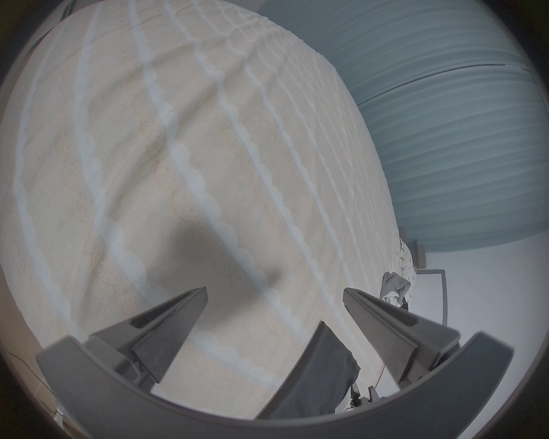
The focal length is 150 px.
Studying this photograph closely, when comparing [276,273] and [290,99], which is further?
[290,99]

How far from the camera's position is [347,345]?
267mm

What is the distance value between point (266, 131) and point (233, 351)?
0.845ft

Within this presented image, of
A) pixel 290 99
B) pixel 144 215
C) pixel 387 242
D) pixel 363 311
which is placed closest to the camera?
pixel 363 311

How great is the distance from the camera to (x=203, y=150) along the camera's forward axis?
0.124 metres

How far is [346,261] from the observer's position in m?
0.280

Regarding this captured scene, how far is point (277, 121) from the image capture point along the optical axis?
196 mm

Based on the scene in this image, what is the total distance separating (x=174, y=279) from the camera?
0.318ft

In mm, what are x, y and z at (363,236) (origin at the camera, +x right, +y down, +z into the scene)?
(248, 48, 368)

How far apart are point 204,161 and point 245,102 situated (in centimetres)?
10.9

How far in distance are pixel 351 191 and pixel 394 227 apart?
894 mm

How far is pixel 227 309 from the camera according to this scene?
119mm

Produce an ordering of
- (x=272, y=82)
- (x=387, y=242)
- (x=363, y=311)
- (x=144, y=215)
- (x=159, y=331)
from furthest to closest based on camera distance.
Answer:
(x=387, y=242), (x=272, y=82), (x=144, y=215), (x=363, y=311), (x=159, y=331)

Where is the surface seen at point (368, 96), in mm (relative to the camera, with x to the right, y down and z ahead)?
(808, -1042, 893)

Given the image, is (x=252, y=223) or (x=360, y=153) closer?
(x=252, y=223)

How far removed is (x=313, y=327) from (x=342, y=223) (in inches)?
7.90

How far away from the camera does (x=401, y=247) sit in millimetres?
1042

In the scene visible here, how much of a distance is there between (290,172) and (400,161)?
1.465 meters

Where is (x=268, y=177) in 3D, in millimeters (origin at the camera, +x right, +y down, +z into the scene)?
(-6, -50, 172)

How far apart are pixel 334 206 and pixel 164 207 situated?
0.265 m

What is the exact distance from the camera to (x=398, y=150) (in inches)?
39.03

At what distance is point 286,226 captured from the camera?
182mm

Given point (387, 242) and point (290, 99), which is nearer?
point (290, 99)
